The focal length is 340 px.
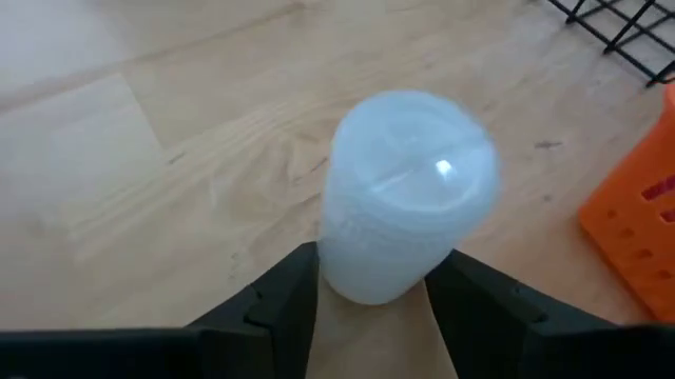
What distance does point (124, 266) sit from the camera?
0.11m

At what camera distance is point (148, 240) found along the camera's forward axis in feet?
0.39

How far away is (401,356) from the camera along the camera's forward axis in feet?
0.35

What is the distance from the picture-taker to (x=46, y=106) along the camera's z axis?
139mm

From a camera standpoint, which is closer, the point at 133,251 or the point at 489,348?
the point at 489,348

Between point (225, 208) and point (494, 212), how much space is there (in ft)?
0.33

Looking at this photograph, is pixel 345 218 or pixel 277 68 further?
pixel 277 68

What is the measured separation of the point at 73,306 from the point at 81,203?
0.04 metres

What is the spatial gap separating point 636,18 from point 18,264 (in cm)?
27.7

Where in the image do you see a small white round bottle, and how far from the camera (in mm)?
[406, 195], 69 mm

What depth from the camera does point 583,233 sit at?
127mm

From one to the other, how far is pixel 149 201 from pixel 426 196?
0.339ft

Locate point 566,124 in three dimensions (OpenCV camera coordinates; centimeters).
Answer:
(10.0, -3.0, 14.9)

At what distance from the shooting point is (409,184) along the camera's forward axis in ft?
0.23

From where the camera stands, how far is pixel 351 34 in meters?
0.17

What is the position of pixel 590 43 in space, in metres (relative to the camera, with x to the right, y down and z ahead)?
(0.127, -0.076, 0.172)

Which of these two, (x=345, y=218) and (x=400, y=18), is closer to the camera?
(x=345, y=218)

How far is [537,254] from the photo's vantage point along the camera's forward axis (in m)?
0.12
